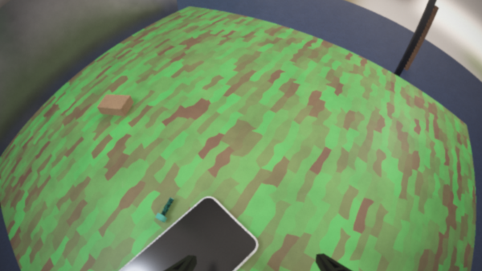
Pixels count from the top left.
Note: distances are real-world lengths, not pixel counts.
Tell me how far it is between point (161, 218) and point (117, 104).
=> 8 inches
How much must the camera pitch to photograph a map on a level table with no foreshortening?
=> 37 deg
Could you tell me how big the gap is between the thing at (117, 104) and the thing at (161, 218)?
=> 6 inches
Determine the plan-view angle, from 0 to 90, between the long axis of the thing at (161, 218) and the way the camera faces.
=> 25 deg
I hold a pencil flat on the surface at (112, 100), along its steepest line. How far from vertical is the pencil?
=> 90 deg
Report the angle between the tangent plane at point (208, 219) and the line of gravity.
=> 90 deg
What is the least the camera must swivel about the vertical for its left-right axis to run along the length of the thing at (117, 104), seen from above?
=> 11 deg
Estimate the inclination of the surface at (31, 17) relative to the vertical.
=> 0 deg
